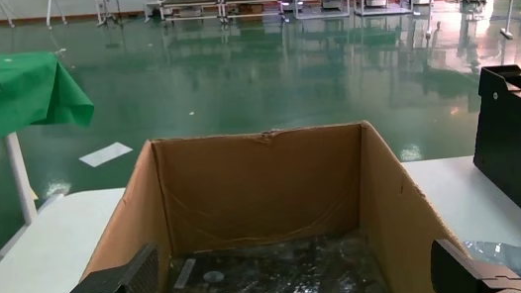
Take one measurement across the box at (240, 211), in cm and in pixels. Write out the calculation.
Actual size ≈ 25.4 cm
Edges: (119, 203), (445, 227)
Size in pixels = √((445 − 119)² + (227 − 203)²) = 327 px
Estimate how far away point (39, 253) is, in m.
0.468
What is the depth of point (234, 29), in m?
5.608
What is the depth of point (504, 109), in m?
0.532
